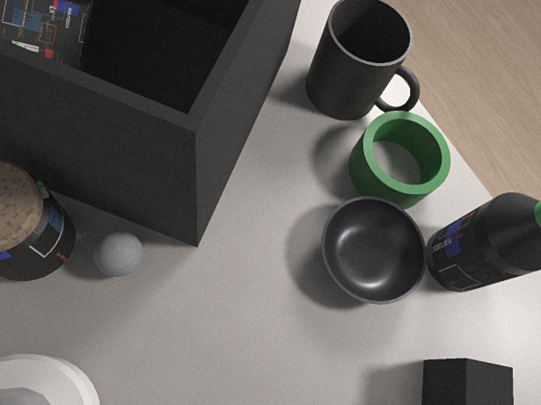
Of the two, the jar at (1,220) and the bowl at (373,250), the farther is the bowl.
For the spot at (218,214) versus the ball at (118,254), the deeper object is the spot at (218,214).
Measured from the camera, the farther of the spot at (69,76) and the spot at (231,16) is the spot at (231,16).
